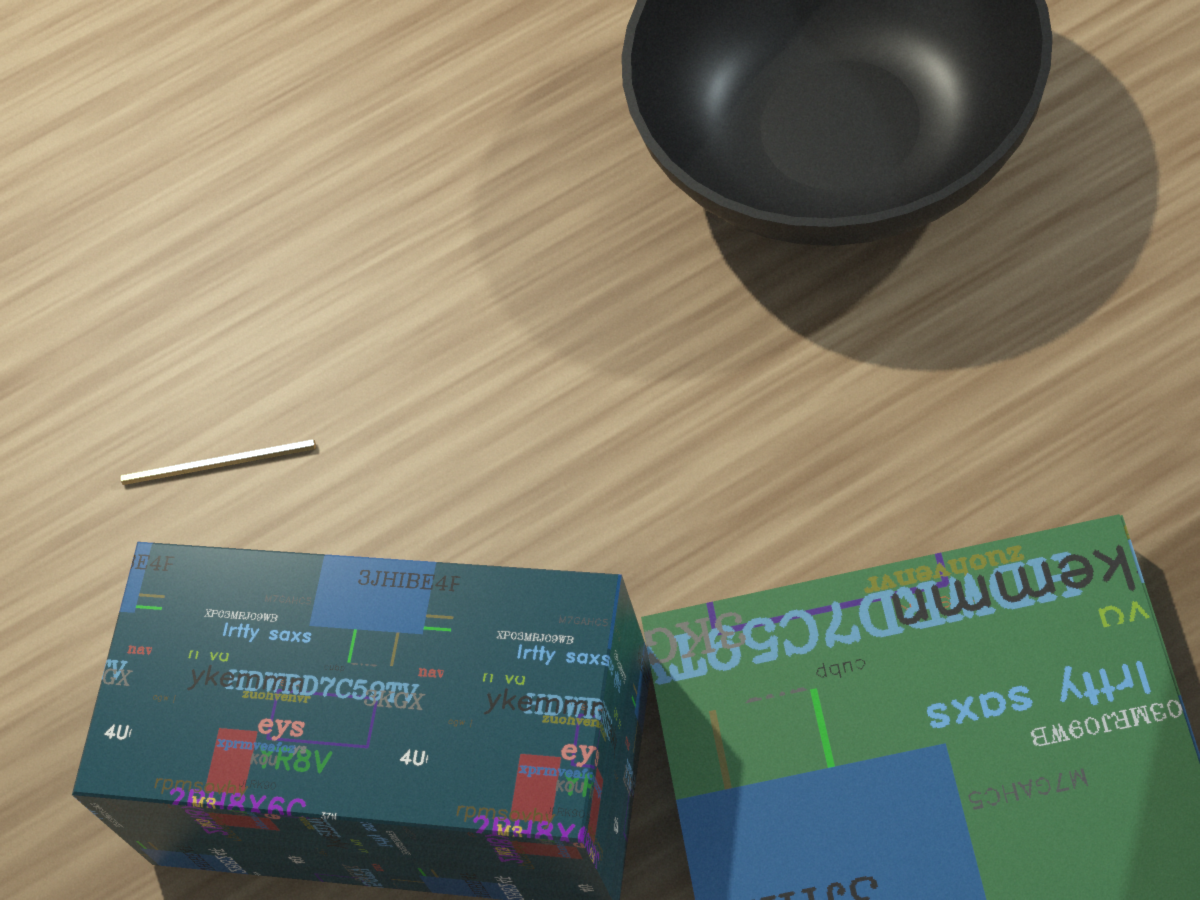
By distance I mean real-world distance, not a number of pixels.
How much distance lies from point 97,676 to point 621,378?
185 mm

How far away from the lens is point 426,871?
57.3cm

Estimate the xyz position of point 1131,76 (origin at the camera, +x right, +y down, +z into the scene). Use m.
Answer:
(0.173, -0.122, 0.686)

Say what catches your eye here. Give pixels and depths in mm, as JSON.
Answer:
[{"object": "box", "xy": [371, 722], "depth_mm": 550}]

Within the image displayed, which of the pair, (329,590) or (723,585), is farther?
(723,585)

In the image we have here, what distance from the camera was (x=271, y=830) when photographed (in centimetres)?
55.7

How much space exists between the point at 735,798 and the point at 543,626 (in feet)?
0.243

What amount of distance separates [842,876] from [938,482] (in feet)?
0.424

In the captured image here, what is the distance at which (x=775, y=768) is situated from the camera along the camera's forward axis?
578 millimetres

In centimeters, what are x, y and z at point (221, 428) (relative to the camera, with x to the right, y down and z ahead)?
(-12.1, -0.7, 67.5)

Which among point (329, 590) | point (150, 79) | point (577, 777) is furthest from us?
point (150, 79)

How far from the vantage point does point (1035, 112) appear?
0.636m

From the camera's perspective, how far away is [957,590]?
1.950 ft

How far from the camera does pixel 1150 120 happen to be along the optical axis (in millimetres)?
677

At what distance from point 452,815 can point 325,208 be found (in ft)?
0.830

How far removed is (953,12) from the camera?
27.12 inches

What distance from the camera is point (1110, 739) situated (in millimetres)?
568

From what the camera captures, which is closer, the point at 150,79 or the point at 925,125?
the point at 925,125
